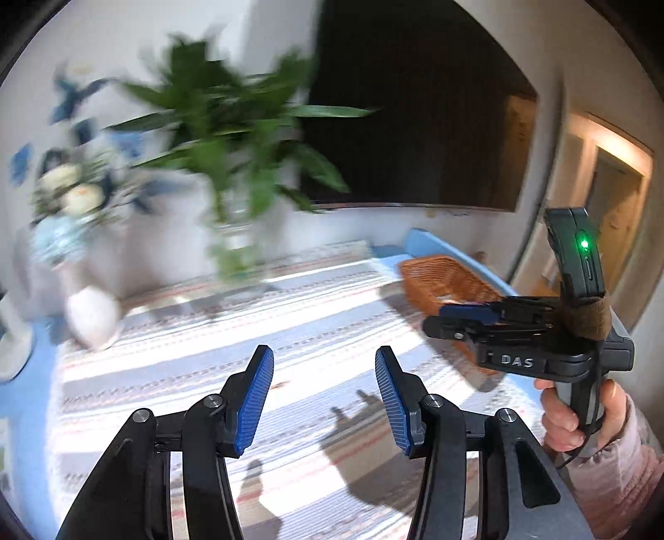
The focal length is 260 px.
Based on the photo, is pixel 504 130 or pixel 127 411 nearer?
pixel 127 411

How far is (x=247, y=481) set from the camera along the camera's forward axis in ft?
0.669

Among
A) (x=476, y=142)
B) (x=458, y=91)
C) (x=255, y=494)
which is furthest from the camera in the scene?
(x=476, y=142)

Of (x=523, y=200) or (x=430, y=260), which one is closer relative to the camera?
(x=430, y=260)

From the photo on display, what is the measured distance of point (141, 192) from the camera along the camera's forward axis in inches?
11.86

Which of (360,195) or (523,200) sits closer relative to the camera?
(360,195)

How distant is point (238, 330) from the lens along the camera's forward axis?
0.383 metres

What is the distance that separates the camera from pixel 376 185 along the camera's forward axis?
437 mm

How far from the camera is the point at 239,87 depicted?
8.74 inches

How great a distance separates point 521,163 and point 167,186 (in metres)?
1.088

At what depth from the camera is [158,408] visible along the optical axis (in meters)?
0.248

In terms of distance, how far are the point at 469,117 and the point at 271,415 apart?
0.708 meters

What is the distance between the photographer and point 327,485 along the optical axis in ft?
0.697

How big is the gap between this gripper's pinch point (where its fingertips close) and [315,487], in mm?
199

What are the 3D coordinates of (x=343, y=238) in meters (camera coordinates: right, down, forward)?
(0.040, -0.109, 0.609)

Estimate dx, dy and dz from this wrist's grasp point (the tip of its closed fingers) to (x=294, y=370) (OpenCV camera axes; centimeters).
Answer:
(-4.5, 8.5, 20.9)

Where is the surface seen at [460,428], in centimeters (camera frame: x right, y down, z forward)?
(4.0, 4.4, 6.1)

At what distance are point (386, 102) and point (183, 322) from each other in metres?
0.503

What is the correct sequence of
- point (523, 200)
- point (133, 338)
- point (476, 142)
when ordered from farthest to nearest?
1. point (523, 200)
2. point (476, 142)
3. point (133, 338)

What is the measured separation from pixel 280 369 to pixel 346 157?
33.7 cm

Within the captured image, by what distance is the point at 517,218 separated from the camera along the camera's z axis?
3.680ft

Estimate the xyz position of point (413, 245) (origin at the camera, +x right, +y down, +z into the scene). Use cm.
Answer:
(23.3, -10.4, 66.1)

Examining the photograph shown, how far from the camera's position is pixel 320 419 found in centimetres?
28.3

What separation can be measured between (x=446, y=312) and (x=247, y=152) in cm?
34.0

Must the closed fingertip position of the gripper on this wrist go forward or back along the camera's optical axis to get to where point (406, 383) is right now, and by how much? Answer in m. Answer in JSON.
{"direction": "back", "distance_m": 0.042}

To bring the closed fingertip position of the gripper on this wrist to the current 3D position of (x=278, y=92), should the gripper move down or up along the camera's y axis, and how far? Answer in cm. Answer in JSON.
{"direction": "up", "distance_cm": 26.1}

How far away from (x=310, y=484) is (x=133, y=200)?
17.84 inches
